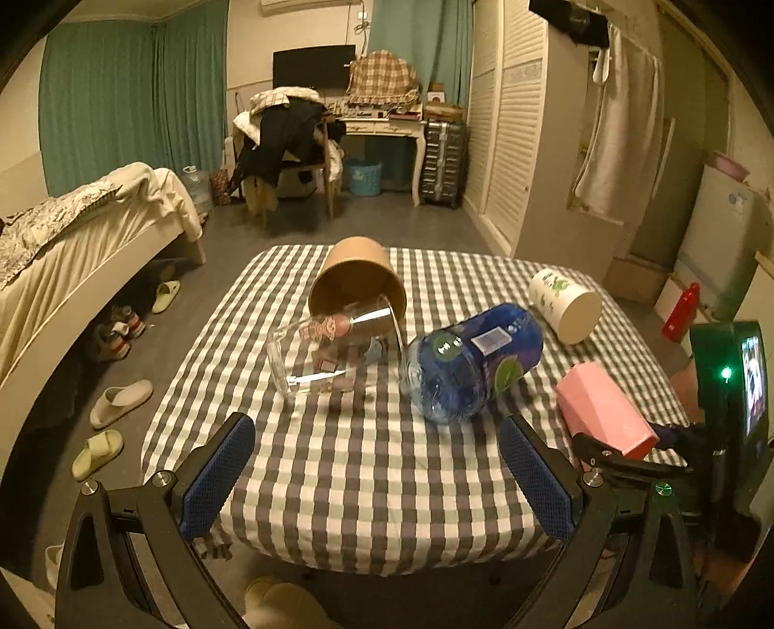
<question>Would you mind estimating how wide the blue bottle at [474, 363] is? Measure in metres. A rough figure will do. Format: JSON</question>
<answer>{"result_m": 0.06}</answer>
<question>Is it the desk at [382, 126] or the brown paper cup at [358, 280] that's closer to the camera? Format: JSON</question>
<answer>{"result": "brown paper cup"}</answer>
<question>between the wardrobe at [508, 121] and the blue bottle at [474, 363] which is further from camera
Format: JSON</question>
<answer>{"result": "wardrobe"}</answer>
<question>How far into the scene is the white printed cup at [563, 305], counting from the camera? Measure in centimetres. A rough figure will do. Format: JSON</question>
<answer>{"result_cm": 27}</answer>
